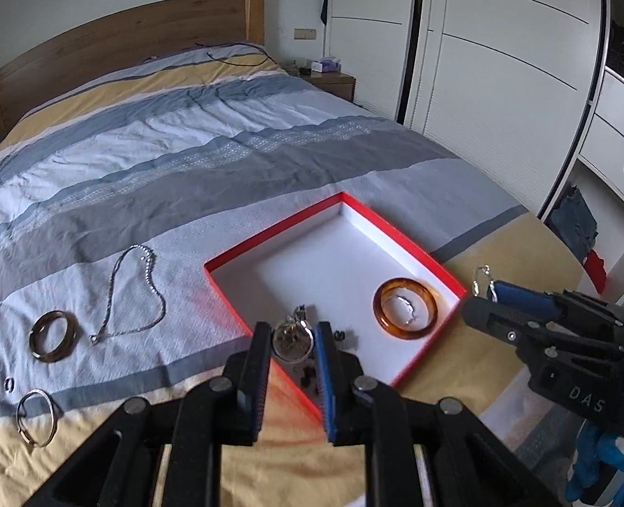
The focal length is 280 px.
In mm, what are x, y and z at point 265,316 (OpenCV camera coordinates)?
(-47, 64, 279)

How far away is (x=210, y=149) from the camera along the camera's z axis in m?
0.51

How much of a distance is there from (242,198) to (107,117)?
2.692 feet

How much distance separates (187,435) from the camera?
0.165 ft

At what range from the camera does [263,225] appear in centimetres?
36.1

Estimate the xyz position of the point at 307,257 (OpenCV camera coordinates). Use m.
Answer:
(-0.005, 0.005, 0.334)

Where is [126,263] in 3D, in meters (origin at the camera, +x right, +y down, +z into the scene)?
(-0.238, 0.013, 0.307)

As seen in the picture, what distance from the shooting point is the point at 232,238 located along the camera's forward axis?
343 mm

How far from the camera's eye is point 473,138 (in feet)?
3.48

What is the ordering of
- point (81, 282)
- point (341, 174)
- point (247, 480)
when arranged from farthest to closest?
point (341, 174)
point (81, 282)
point (247, 480)

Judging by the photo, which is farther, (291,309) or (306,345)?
(291,309)

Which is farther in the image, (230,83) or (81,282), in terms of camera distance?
(230,83)

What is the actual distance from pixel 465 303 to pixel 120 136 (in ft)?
2.71

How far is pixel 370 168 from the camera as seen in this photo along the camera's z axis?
1.581 feet

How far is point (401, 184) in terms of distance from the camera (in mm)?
449

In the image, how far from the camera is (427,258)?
0.995 ft

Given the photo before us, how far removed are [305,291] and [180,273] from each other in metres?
0.15

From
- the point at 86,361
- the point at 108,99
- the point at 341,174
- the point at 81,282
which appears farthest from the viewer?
the point at 108,99

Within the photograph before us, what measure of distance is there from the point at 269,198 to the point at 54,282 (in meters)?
0.34

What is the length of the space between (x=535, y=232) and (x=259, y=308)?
506 mm

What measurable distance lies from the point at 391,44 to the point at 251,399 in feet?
5.54

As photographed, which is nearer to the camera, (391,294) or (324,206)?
(391,294)

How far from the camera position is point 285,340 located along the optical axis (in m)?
0.26
